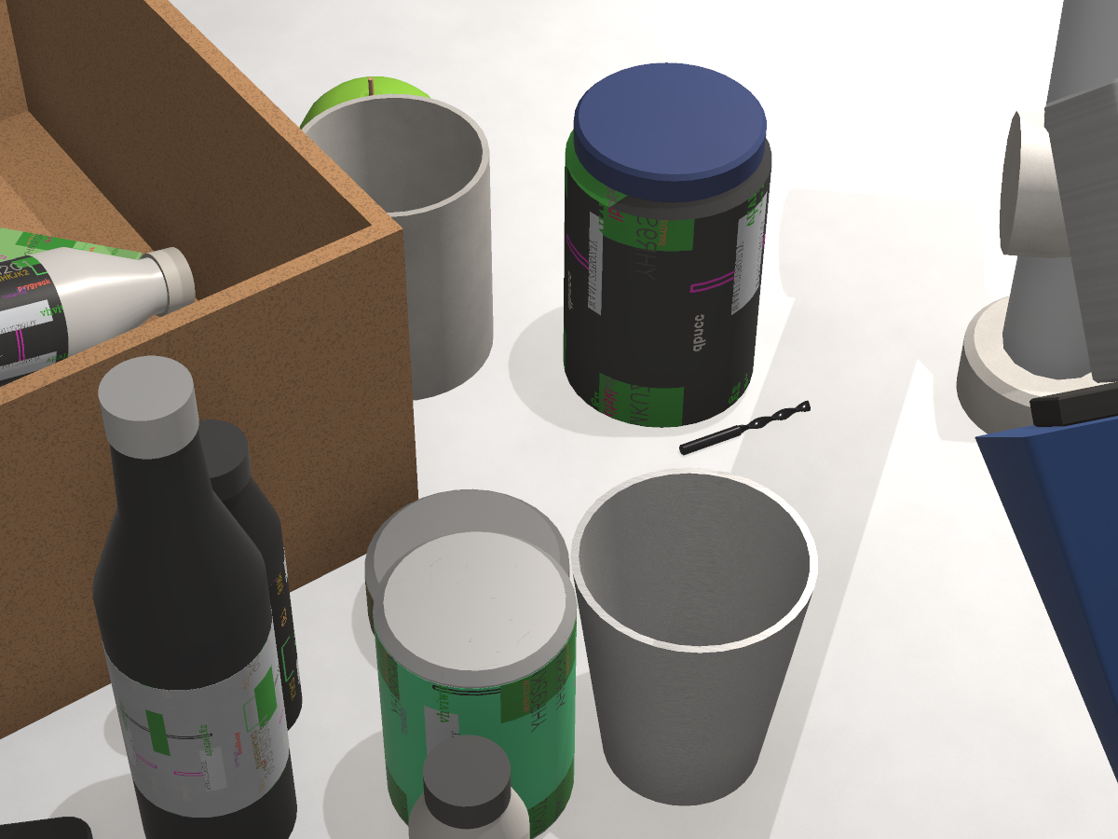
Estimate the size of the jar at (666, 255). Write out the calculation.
Physical size ≈ 16.4 cm
Endpoints: (665, 427), (669, 63)
Apparent size = sqrt((669 - 665)^2 + (427 - 63)^2) = 364 px
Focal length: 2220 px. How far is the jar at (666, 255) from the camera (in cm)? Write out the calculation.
Depth = focal length * physical size / apparent size = 2220 * 16.4 / 364 = 100.0 cm
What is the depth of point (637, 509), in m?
0.849
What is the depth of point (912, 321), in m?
1.073
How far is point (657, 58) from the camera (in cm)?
122.6
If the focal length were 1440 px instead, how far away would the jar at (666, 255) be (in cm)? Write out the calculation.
Depth = focal length * physical size / apparent size = 1440 * 16.4 / 364 = 64.9 cm
